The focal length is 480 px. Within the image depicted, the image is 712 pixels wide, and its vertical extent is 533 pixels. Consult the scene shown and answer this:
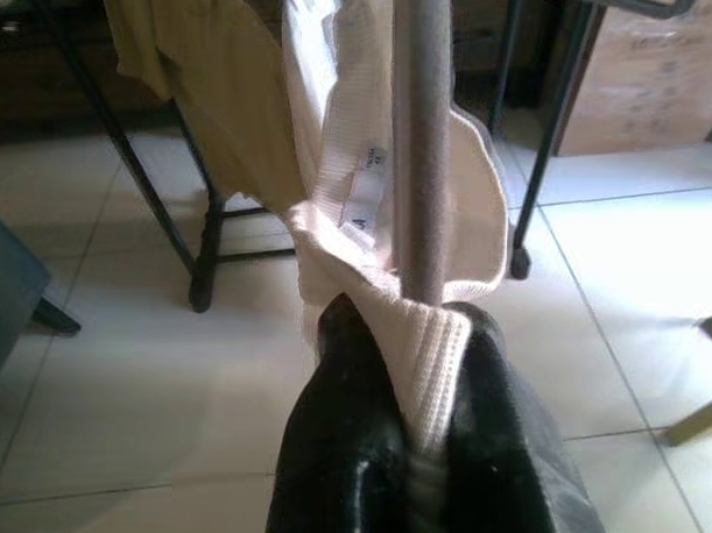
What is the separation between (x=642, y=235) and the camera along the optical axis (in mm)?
981

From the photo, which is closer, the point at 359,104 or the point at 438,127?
the point at 438,127

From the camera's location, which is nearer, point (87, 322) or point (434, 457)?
point (434, 457)

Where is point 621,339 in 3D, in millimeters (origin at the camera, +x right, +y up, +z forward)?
(479, -131, 845)

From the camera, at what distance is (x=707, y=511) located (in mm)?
675

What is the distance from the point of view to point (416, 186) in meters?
0.064

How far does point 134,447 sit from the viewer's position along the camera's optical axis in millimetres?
825

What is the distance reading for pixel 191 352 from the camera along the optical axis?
0.907 m

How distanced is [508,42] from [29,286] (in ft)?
3.131

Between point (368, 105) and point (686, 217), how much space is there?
1124mm

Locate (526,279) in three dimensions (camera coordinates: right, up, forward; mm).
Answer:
(340, -26, 942)

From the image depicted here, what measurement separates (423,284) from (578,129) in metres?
1.236

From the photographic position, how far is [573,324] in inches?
34.33

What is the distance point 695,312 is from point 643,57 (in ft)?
1.772

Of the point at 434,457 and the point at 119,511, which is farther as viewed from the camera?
the point at 119,511

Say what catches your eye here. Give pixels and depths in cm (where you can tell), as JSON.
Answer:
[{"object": "white garment", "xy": [335, 163], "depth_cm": 12.9}, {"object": "grey hanger", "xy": [417, 140]}]

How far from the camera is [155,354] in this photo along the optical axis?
2.992 feet

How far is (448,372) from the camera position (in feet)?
0.189
